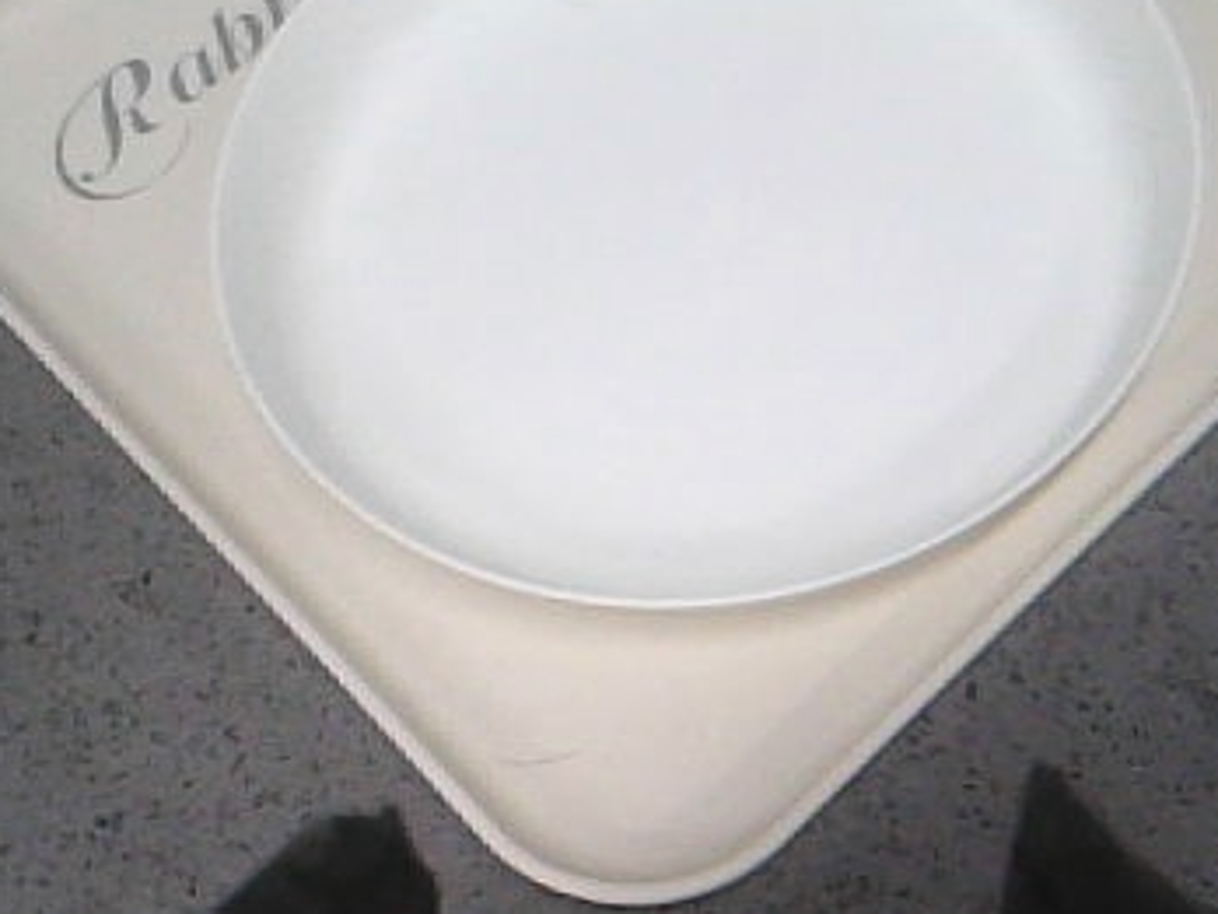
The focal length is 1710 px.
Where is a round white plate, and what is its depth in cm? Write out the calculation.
Location: (705, 204)
Edge pixels: (218, 204), (1195, 204)
Apparent span = 1195 − 218 = 977 px
Real span ≈ 18.4 cm
Distance from the camera = focal length × real span ÷ apparent span = 1710 × 18.4 ÷ 977 = 32.2 cm
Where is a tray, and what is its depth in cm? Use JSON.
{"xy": [635, 754], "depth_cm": 29.1}
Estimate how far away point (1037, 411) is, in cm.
30.8
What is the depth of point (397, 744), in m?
0.288
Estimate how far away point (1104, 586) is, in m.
0.297
